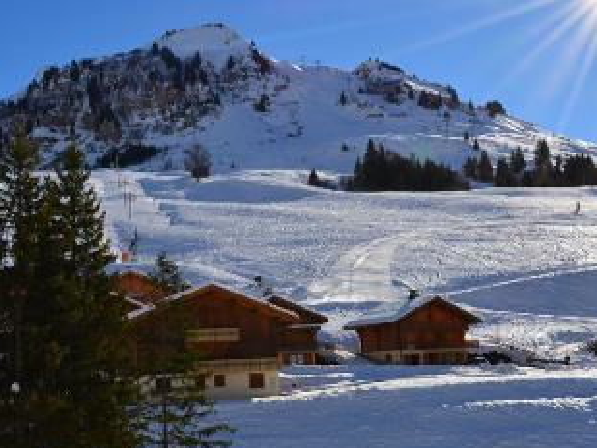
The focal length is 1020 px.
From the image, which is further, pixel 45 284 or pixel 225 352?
pixel 225 352

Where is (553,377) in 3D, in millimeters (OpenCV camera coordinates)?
(11933, 7200, 47225)

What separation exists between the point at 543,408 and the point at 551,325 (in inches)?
1432

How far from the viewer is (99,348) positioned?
17174 mm

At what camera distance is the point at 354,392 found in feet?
148

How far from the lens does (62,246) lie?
699 inches

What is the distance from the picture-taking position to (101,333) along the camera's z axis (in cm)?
1748

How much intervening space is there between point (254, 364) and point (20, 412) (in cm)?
3359

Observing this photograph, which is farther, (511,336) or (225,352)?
(511,336)

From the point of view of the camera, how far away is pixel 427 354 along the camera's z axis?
66751 millimetres

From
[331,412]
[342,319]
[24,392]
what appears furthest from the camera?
[342,319]

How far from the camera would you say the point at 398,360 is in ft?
220

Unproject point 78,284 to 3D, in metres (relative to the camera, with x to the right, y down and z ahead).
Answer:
(-3.74, 1.04, 17.27)

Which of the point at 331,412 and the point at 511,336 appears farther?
the point at 511,336

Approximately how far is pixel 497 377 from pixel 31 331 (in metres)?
34.9

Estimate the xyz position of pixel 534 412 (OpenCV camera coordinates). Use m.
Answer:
(10.04, 8.04, 42.96)

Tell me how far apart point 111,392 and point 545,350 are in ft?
182

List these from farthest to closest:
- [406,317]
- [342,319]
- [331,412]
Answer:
1. [342,319]
2. [406,317]
3. [331,412]

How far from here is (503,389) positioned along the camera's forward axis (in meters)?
45.7

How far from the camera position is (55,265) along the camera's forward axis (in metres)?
17.7

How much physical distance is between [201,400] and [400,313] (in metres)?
49.5

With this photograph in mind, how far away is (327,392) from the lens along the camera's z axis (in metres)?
45.9

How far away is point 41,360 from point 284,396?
1175 inches
